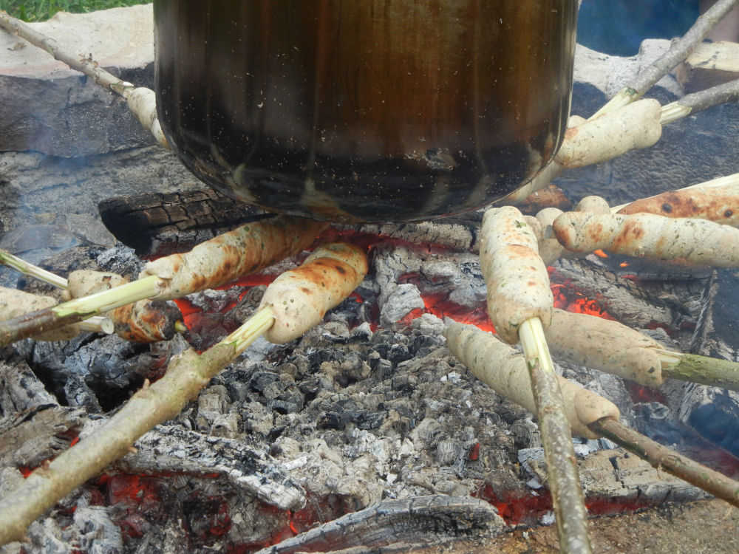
Euclidean distance the burnt log at (x=174, y=219) to the charred wood at (x=214, y=461) (centimetres)	34.2
distant one of the charred wood at (x=214, y=461), the burnt log at (x=174, y=219)	burnt log
